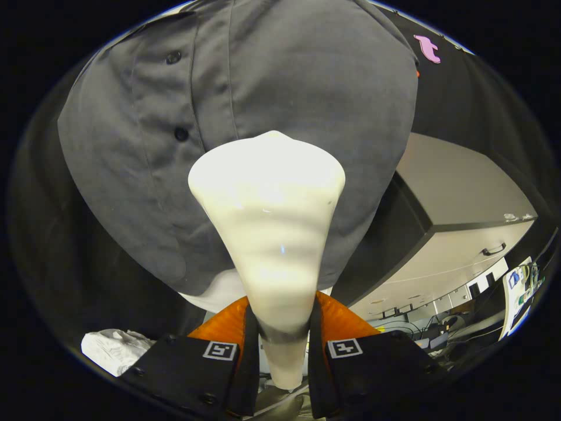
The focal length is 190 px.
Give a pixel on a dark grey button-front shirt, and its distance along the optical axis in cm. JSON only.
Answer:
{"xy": [279, 76], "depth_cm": 11.4}

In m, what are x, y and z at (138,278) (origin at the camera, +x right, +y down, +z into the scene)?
(-0.592, 0.310, 0.580)

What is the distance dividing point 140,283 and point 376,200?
2.855ft

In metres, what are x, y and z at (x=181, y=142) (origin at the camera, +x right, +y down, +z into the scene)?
(-0.089, -0.071, 0.146)

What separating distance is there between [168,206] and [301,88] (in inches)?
7.46

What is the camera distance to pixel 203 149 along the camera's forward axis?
0.153 meters

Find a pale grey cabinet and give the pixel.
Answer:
(460, 192)

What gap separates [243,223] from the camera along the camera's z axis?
0.113 m

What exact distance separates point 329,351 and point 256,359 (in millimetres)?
33

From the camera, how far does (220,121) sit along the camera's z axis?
0.137m

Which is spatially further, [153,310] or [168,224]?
[153,310]

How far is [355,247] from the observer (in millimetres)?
260

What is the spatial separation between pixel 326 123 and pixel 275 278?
141 millimetres

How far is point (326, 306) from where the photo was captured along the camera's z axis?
11.0cm

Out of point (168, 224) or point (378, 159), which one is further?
point (168, 224)

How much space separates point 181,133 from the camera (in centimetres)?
13.9

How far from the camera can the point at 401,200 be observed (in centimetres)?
19.1

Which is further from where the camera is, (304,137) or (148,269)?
(148,269)

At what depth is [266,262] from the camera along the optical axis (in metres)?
0.109
